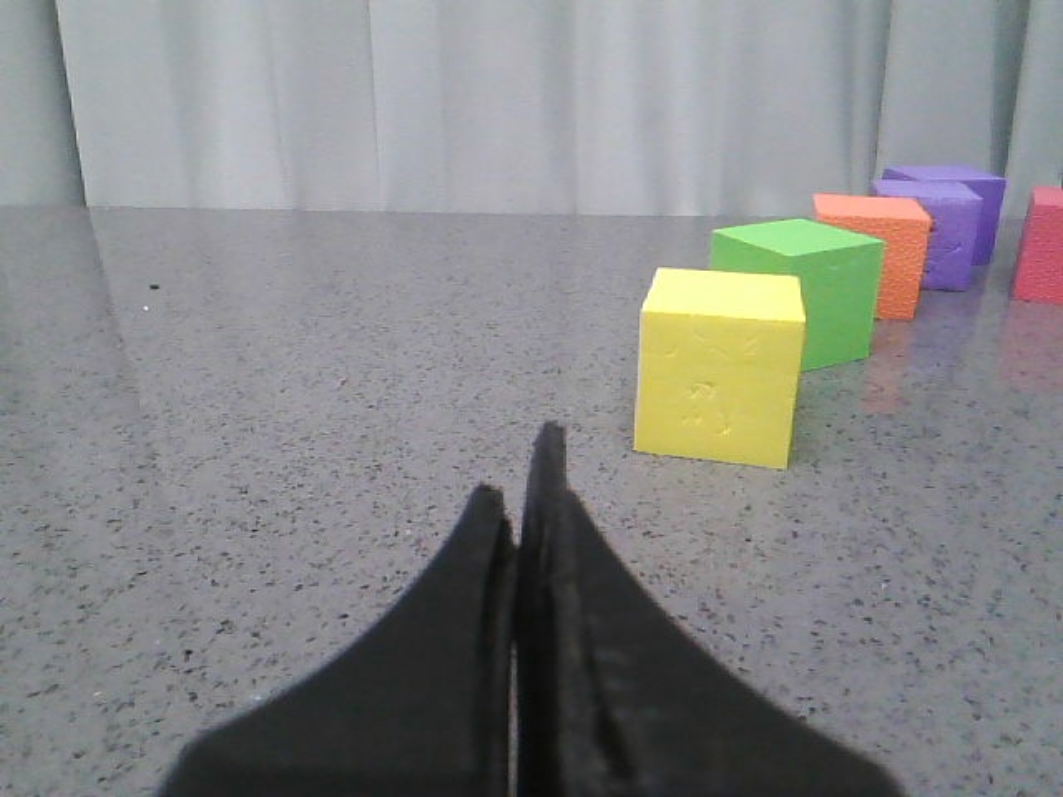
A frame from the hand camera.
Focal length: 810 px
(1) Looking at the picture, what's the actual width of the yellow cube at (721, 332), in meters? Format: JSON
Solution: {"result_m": 0.060}
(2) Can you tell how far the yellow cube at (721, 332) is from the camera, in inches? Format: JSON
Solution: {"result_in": 12.0}
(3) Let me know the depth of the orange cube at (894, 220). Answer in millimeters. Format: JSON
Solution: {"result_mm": 457}
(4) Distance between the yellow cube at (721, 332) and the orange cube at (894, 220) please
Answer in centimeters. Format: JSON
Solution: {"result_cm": 21.1}
